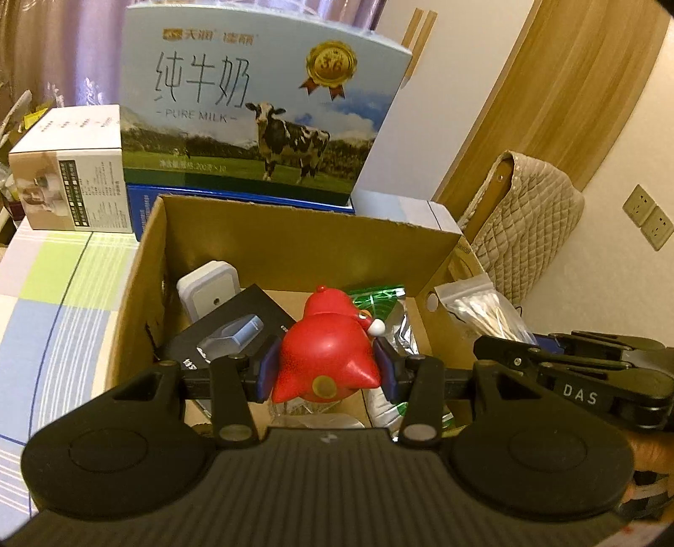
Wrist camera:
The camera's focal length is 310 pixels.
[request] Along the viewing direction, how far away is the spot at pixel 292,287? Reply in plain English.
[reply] Somewhere near 0.376 metres.
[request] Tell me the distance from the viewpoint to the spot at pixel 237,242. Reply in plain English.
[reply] I'd estimate 0.306 metres.
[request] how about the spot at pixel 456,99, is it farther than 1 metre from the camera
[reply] no
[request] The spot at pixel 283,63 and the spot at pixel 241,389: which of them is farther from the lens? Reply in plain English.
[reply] The more distant is the spot at pixel 283,63.
